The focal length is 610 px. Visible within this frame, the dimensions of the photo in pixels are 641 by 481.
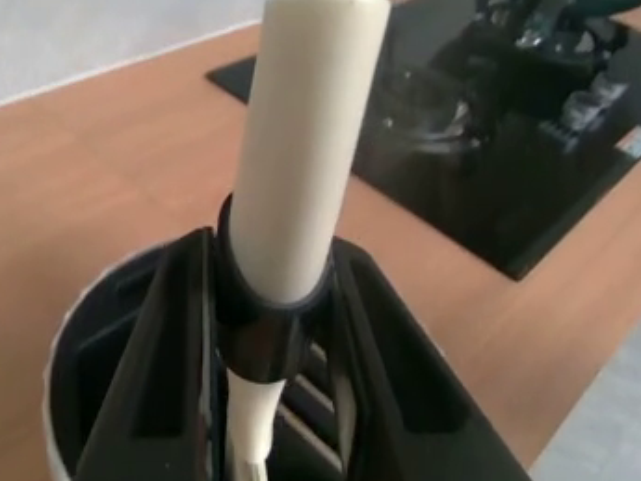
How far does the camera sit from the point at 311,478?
192mm

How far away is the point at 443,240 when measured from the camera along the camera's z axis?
61.3 cm

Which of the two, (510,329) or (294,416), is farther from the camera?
(510,329)

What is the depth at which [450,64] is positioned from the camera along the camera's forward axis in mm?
900

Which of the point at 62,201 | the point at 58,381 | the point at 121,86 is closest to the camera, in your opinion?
the point at 58,381

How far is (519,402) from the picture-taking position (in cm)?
49.1

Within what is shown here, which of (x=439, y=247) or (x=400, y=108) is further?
(x=400, y=108)

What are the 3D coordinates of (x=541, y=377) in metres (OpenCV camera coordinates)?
(0.175, 0.112, 0.514)

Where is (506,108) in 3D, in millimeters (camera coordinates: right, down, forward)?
(230, -166, 825)

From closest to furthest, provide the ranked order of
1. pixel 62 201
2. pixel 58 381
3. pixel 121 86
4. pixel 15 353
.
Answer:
1. pixel 58 381
2. pixel 15 353
3. pixel 62 201
4. pixel 121 86

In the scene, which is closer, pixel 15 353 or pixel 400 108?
pixel 15 353

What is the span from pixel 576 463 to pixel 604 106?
96.2 centimetres

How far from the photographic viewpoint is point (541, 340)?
0.547m

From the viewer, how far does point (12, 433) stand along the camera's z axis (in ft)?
1.188

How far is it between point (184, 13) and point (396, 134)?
0.330 m

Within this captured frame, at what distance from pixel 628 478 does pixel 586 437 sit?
12.3 cm

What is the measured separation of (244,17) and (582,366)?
0.656 metres

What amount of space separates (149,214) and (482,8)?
71.4 centimetres

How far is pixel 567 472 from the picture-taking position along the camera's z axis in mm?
1446

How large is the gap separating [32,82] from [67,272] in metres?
0.303

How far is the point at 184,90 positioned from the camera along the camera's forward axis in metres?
0.746

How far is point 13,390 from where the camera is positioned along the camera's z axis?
0.384 meters

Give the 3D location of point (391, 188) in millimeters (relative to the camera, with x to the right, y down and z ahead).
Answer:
(70, -54, 657)
